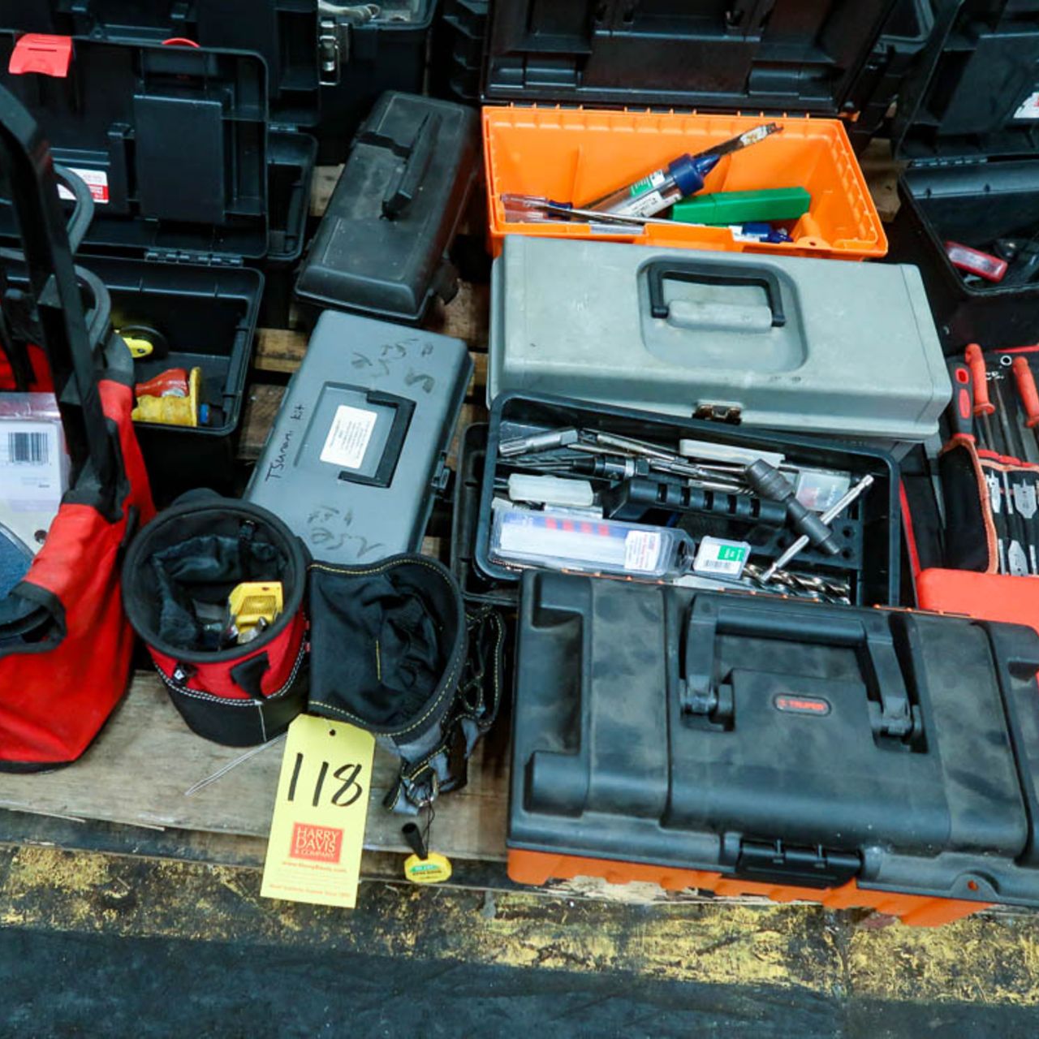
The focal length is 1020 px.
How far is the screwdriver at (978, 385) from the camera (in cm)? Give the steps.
Edge pixels: (970, 343), (984, 417)
Physical size across the line of sight ≈ 11.6 cm
Size in the image = √((984 − 970)² + (417 − 343)²) = 75 px
Depth = focal length × physical size / size in the image = 1020 × 11.6 / 75 = 157.8 cm
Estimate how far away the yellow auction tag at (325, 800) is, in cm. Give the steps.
Edge pixels: (331, 719), (306, 903)
Physical size across the line of sight ≈ 21.7 cm
Size in the image = √((331 − 306)² + (903 − 719)²) = 186 px
Depth = focal length × physical size / size in the image = 1020 × 21.7 / 186 = 119.0 cm
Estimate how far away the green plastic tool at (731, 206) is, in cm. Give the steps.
Edge pixels: (669, 212), (811, 201)
Physical size across the line of sight ≈ 23.5 cm
Size in the image = √((811 − 669)² + (212 − 201)²) = 142 px
Depth = focal length × physical size / size in the image = 1020 × 23.5 / 142 = 168.8 cm
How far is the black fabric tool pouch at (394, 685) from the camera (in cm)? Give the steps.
Edge pixels: (409, 555), (409, 816)
Physical size across the line of sight ≈ 30.0 cm
Size in the image = 816 − 555 = 261 px
Depth = focal length × physical size / size in the image = 1020 × 30.0 / 261 = 117.2 cm
